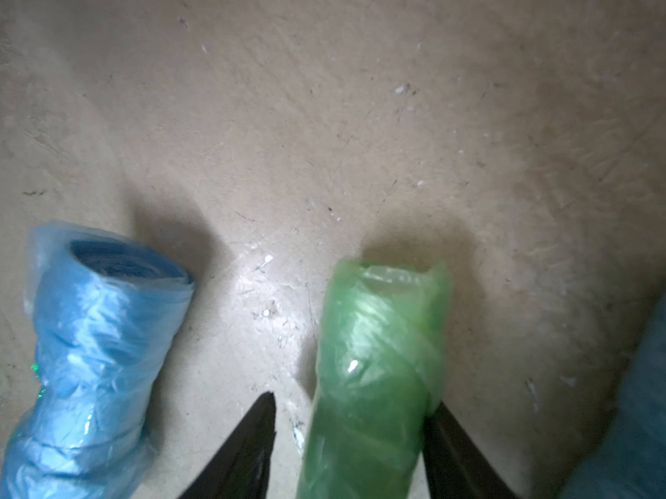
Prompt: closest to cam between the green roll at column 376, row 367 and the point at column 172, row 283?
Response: the green roll at column 376, row 367

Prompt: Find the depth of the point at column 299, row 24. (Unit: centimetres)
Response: 10.5cm

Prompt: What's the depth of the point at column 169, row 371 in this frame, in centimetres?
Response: 12.6cm

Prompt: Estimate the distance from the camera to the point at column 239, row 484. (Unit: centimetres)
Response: 6.7cm

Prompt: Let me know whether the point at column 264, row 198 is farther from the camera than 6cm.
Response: yes

